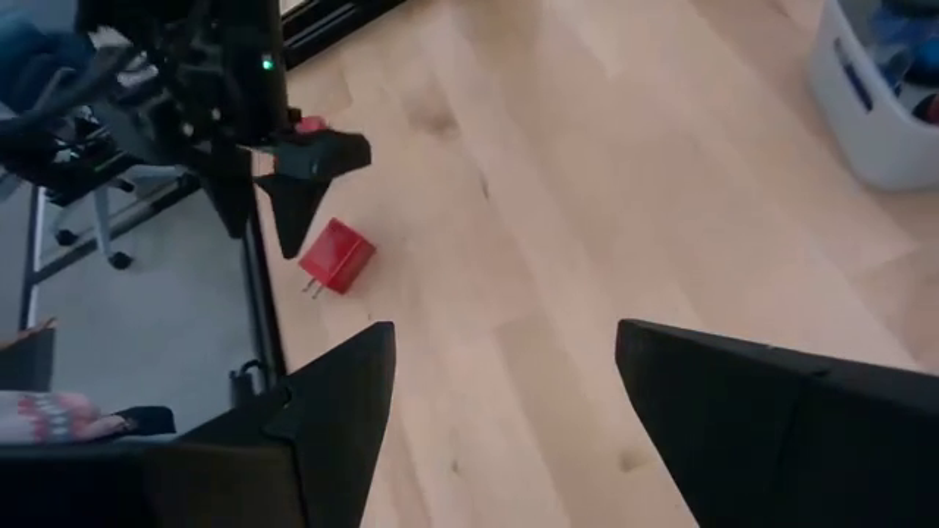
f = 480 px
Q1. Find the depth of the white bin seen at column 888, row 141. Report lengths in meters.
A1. 0.286 meters

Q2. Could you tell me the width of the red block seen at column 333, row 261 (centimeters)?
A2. 4.9 centimeters

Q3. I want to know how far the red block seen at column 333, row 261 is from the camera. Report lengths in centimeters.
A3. 42.8 centimeters

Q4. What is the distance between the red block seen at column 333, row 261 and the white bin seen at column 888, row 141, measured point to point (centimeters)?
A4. 40.6 centimeters

